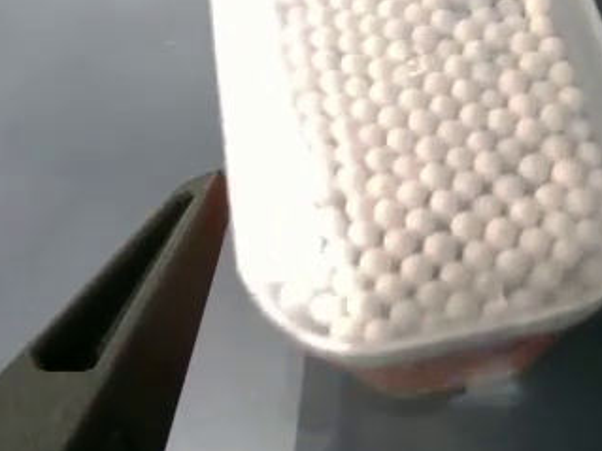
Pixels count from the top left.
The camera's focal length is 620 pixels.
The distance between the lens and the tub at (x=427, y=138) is 103 millimetres.
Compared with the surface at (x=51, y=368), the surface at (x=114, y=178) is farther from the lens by 112 millimetres.
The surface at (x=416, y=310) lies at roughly 95 millimetres from the camera.
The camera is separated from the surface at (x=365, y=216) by 102 millimetres.
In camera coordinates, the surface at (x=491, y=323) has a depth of 94 millimetres.
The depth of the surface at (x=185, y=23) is 219 millimetres.
